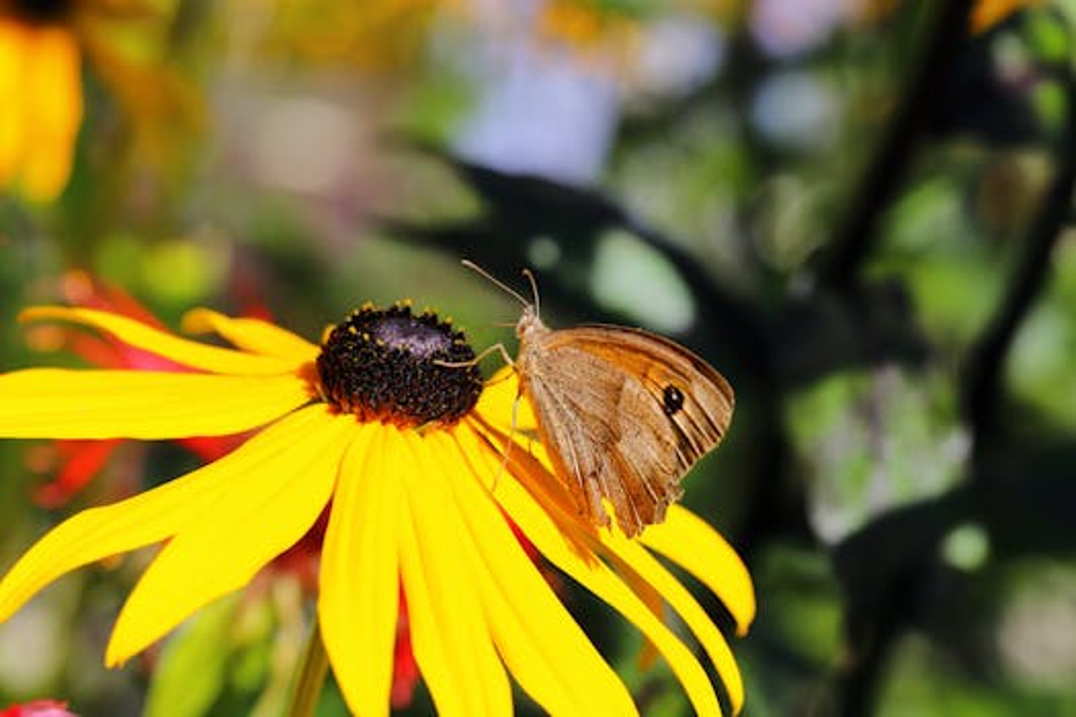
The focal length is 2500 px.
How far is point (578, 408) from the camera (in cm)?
26.1
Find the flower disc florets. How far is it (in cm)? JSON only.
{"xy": [398, 367], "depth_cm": 25.3}
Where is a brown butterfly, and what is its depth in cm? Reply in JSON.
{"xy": [617, 412], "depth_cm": 26.2}
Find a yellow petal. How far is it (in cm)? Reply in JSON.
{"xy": [164, 343], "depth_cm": 26.1}
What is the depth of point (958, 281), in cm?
38.6
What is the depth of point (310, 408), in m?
0.252
